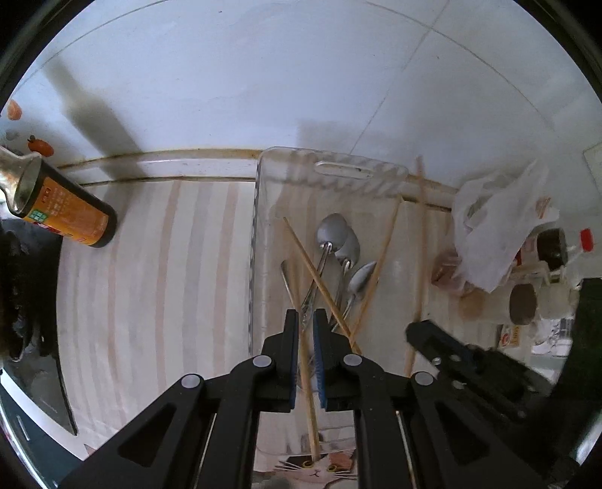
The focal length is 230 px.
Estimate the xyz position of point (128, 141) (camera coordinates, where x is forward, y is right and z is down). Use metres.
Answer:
(0.192, -0.206, -0.137)

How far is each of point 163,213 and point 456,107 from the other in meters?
0.34

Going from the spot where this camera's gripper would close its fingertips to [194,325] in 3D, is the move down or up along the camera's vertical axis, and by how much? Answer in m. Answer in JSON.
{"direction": "down", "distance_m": 0.046}

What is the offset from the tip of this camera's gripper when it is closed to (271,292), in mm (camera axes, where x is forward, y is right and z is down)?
(129, -34, 6)

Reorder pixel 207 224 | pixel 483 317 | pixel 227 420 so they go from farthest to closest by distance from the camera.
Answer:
pixel 483 317
pixel 207 224
pixel 227 420

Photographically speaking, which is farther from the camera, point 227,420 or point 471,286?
point 471,286

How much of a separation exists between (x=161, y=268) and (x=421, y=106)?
0.32m

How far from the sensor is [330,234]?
0.27 m

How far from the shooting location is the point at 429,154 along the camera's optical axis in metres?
0.21

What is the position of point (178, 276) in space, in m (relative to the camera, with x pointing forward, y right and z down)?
(0.247, -0.147, 0.024)

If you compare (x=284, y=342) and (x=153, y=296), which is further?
(x=153, y=296)

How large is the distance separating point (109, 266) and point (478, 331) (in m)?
0.58

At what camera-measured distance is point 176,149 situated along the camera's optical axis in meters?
0.22

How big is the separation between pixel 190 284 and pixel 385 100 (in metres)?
0.28

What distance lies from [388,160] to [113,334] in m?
0.41

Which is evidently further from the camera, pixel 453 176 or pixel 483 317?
pixel 483 317

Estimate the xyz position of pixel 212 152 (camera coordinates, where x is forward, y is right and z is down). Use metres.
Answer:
(0.231, -0.103, -0.118)

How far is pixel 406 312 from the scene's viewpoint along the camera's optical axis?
0.28 m

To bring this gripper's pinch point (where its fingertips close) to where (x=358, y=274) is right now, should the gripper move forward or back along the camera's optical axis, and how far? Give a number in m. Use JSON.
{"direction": "forward", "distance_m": 0.135}

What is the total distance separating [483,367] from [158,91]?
0.32 m

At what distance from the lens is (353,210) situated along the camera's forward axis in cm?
28.6

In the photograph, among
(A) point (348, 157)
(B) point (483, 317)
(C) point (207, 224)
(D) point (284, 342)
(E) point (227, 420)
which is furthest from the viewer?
(B) point (483, 317)

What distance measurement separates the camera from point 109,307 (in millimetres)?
224

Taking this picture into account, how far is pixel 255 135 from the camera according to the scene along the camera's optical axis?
21.1 centimetres

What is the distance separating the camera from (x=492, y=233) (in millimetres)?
188

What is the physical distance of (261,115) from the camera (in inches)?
7.18

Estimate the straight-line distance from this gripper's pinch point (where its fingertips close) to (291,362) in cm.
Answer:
5.1
